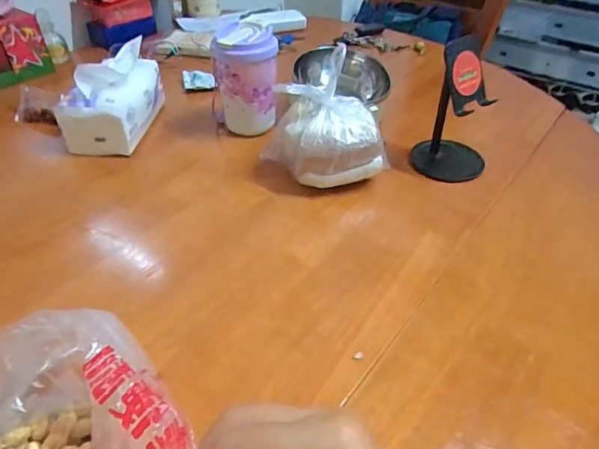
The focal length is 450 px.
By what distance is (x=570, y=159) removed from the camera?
0.612m

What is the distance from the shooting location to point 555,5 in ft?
7.594

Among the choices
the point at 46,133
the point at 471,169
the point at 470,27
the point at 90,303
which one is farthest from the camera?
the point at 470,27

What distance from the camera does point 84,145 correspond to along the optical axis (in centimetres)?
62.3

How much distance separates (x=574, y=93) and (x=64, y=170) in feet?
8.585

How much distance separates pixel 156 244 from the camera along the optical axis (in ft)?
1.609

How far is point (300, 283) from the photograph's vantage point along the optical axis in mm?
444

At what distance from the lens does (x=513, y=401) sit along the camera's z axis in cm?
35.8

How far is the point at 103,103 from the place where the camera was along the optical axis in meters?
0.595

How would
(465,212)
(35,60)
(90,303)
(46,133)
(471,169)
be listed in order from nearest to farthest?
(90,303), (465,212), (471,169), (46,133), (35,60)

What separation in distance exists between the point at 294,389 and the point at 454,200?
0.323 meters

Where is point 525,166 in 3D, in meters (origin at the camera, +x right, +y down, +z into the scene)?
(0.305, -0.078, 0.608)

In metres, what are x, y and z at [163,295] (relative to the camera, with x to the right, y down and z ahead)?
(-0.129, 0.068, 0.429)

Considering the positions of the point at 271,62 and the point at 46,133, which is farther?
the point at 46,133

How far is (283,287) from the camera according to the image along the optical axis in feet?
1.445

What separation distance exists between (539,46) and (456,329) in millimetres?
2545

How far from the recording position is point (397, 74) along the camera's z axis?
0.880 meters

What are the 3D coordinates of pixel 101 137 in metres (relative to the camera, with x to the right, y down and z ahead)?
(-0.272, -0.120, 0.618)

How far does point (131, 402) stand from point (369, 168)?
376mm

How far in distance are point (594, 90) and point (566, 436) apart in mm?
2553

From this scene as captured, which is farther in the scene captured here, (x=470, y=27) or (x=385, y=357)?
(x=470, y=27)

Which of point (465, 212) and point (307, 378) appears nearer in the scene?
point (307, 378)

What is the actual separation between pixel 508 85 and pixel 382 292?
1.880 feet
